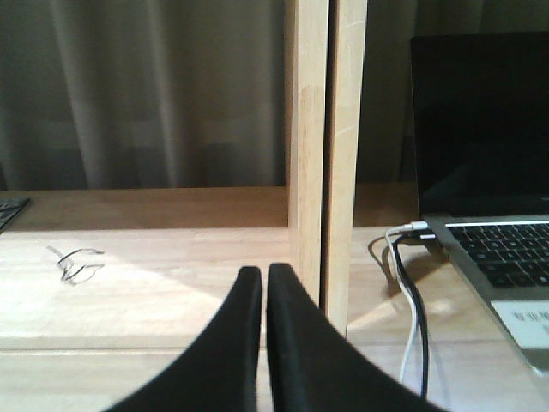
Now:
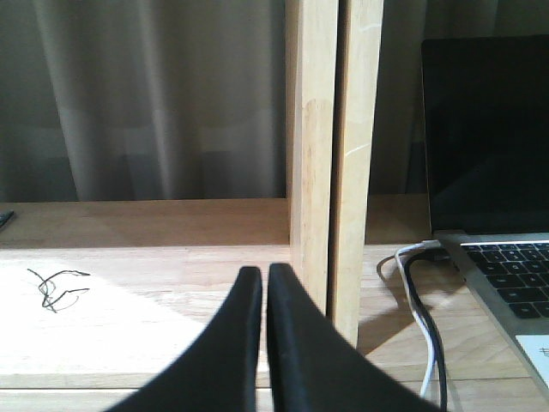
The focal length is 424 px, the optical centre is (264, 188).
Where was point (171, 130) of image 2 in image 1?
[176, 122]
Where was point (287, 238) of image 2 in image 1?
[286, 221]
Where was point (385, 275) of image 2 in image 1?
[376, 253]
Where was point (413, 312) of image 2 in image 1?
[400, 283]
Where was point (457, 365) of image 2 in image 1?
[439, 328]
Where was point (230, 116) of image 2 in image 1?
[232, 109]
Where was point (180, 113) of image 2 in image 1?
[185, 107]
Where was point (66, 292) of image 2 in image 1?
[83, 267]
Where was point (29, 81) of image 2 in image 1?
[42, 77]
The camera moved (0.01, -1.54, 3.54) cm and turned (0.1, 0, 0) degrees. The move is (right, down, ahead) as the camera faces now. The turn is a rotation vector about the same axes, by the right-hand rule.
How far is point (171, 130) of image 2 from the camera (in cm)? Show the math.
In image 1: (176, 122)
Lens distortion: small
Corrected for the turn = (176, 122) rotated by (-0.1, 0, 0) degrees = (176, 123)
Disparity in y = 123 - 130 = -7 px, too small to triangulate
Depth by eye ≈ 62.8 cm
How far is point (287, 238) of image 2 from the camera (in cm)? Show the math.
In image 1: (286, 221)
Lens distortion: small
Corrected for the turn = (286, 221) rotated by (-0.1, 0, 0) degrees = (286, 222)
Disparity in y = 222 - 238 = -16 px
Pixels from centre = 222 - 188 = 34 px
Depth = (focal length × move down - pixels from centre × move ahead) / disparity = (424 × (-1.54) - 34 × 3.54) / (-16) = (-652.96 - 120.36) / (-16) = -773.32 / (-16) = 48.3 cm
